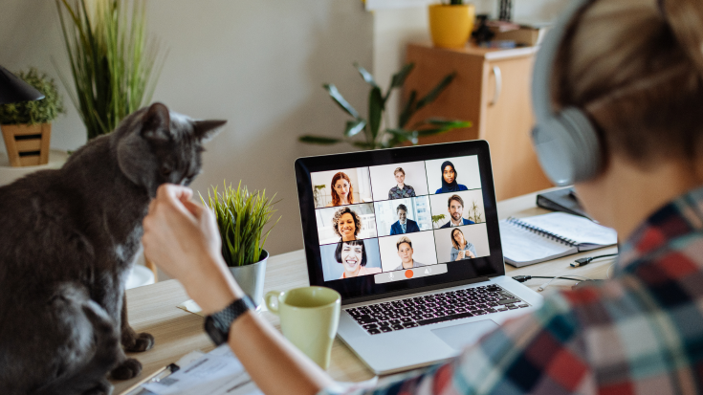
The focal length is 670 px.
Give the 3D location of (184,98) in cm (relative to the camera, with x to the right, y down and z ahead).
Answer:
(-67, -40, 269)

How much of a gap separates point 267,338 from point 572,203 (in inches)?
48.3

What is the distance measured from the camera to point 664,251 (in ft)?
1.89

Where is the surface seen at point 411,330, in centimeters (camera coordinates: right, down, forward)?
(10, 23, 113)

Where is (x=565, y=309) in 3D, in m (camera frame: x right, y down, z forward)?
(0.17, 0.09, 0.54)

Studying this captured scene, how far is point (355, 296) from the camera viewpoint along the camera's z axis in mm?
1222

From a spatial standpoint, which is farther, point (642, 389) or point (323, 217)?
point (323, 217)

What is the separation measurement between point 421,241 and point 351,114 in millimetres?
1683

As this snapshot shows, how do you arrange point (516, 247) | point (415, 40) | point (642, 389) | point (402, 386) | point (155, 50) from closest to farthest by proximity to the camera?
1. point (642, 389)
2. point (402, 386)
3. point (516, 247)
4. point (155, 50)
5. point (415, 40)

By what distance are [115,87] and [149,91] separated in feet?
1.45

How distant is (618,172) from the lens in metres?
0.65

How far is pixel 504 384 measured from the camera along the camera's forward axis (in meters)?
0.55

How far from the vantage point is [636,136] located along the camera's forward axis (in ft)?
2.01

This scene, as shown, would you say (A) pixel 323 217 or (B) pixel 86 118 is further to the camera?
(B) pixel 86 118

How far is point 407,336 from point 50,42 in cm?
185

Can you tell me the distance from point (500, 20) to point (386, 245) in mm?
2426

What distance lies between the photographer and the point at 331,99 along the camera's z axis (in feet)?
10.2

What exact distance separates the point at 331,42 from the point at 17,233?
224cm

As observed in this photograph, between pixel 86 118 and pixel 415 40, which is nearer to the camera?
pixel 86 118

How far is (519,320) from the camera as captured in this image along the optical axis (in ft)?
1.85

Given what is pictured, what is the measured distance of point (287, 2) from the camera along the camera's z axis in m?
2.84

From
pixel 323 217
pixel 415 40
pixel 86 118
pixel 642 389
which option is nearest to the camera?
pixel 642 389

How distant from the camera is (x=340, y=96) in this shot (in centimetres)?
309
